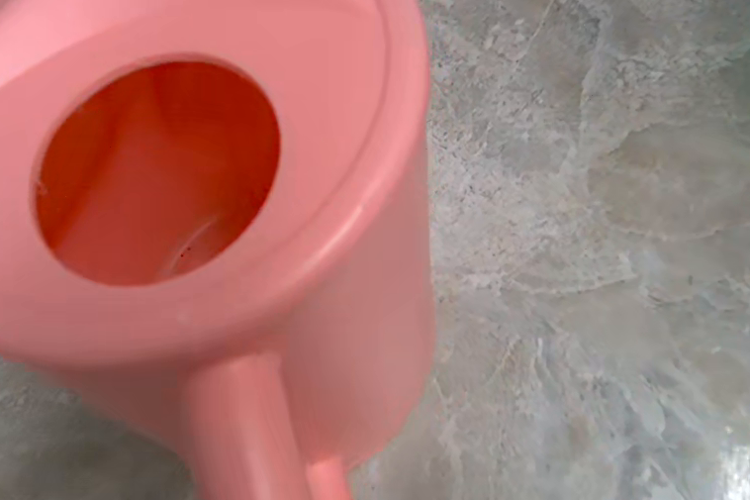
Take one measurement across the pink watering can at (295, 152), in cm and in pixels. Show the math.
Physical span ≈ 7.5 cm
Edges: (67, 383), (422, 26)
Apparent span = sqrt((422 - 67)^2 + (383 - 26)^2) = 503 px
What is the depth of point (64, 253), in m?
0.11
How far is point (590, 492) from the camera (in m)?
0.18
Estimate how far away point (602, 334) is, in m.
0.20
